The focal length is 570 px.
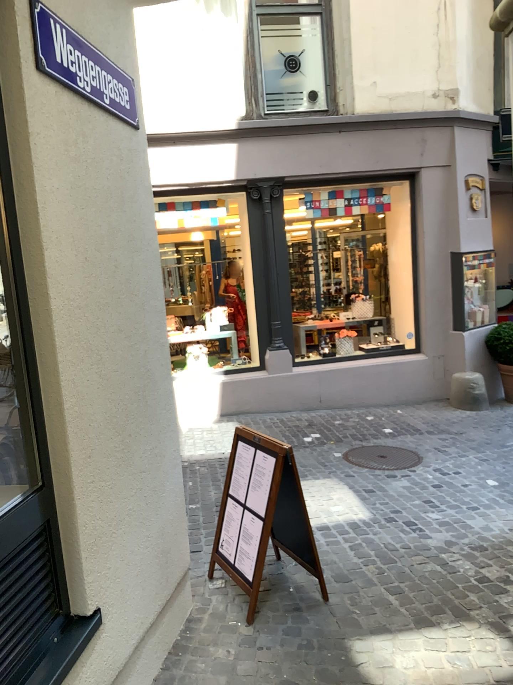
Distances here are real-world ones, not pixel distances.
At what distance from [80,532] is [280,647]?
1237 millimetres

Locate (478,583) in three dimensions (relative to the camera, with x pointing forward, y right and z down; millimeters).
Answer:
(2982, 1148, 1261)

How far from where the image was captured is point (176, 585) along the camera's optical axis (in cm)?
278

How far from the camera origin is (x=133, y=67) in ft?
8.16

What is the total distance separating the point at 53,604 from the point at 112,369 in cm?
79

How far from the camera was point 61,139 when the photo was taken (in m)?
1.82

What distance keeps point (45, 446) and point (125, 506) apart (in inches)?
19.7

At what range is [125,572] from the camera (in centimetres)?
209

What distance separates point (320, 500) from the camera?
4230 millimetres

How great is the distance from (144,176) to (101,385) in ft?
3.33

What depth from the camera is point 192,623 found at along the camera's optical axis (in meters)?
2.71

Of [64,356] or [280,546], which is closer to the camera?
[64,356]

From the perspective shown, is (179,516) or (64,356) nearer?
(64,356)

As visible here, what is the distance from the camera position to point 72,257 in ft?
6.04

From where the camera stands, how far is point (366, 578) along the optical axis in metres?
3.10

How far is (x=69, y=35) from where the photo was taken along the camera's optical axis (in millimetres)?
1882

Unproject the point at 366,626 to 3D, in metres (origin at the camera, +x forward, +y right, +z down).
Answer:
(2.66, 0.50, 1.32)

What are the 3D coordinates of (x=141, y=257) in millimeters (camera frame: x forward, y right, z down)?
(2443, -494, -356)

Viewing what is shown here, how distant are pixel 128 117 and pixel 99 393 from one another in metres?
1.17

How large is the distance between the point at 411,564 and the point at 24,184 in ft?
9.15
